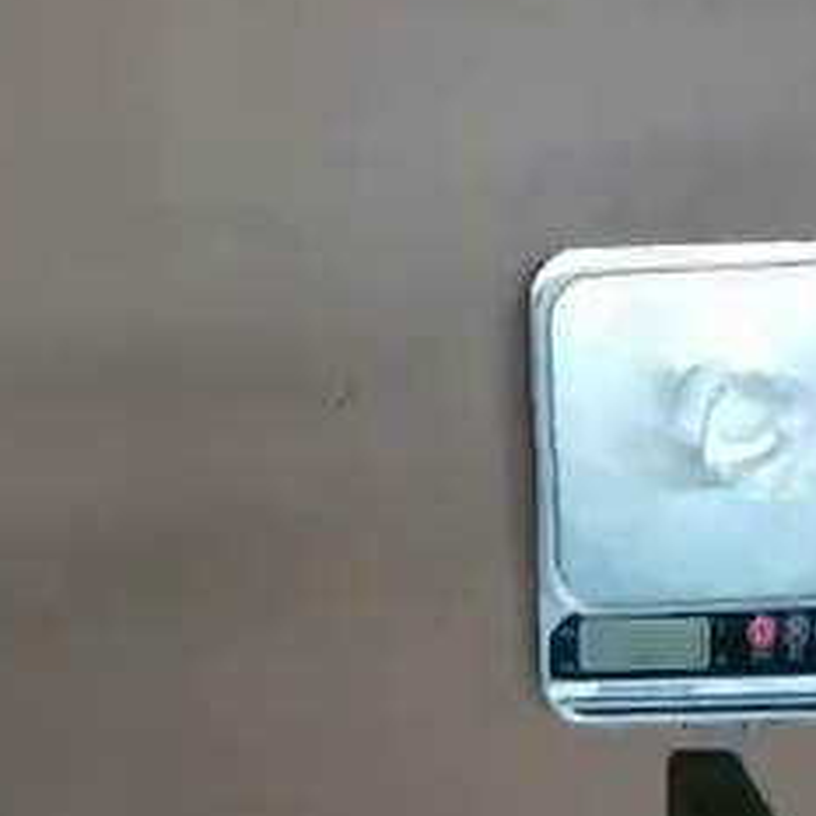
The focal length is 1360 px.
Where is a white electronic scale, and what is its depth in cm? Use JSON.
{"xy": [716, 555], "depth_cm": 56.2}
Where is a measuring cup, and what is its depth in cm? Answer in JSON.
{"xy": [751, 429], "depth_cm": 55.5}
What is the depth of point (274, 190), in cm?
59.4
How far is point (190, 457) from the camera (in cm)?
59.9
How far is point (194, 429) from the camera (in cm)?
59.9
